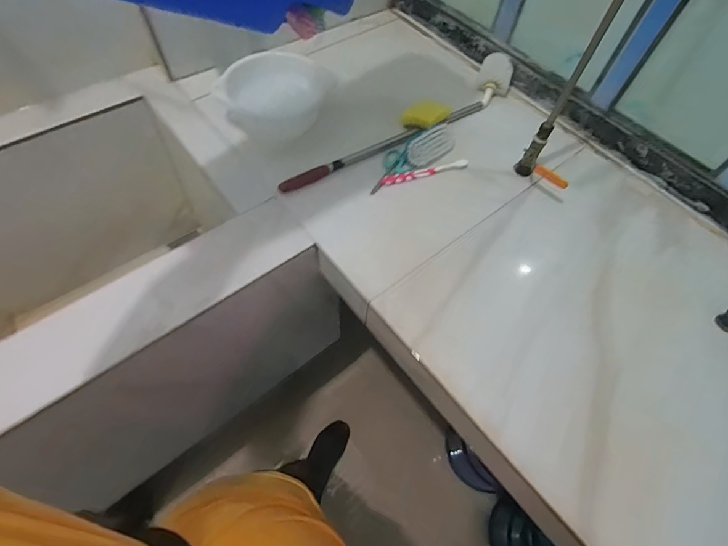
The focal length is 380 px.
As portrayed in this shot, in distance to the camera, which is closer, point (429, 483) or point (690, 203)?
point (690, 203)

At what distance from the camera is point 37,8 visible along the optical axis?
78.8cm

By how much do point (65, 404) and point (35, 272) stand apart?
583mm

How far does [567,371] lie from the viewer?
571 mm

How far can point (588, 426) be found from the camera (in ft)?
1.77

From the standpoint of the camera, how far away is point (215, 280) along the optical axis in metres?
0.60

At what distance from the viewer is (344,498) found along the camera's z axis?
4.583ft

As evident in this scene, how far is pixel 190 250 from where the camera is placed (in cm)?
62.2

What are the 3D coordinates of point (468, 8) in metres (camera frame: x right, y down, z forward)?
(0.240, -0.611, 0.885)

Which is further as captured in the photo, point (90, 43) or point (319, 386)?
point (319, 386)

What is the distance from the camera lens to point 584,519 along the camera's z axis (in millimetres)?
478

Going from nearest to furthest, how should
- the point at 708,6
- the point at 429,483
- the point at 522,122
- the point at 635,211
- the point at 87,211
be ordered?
the point at 708,6, the point at 635,211, the point at 522,122, the point at 87,211, the point at 429,483

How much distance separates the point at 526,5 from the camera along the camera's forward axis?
2.584 ft

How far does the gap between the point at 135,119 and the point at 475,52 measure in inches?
31.57

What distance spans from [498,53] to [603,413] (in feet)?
2.48

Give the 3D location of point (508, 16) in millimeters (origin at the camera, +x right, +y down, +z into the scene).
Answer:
(312, -551, 825)

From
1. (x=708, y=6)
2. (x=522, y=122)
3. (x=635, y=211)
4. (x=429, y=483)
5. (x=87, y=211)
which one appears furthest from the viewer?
(x=429, y=483)

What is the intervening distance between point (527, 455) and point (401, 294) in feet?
0.94

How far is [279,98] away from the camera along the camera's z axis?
31.22 inches

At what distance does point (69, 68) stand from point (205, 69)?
0.37 metres

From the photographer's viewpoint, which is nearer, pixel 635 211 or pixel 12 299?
pixel 635 211

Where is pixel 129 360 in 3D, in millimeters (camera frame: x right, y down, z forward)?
(-334, 125, 548)

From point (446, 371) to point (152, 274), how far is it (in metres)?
0.48
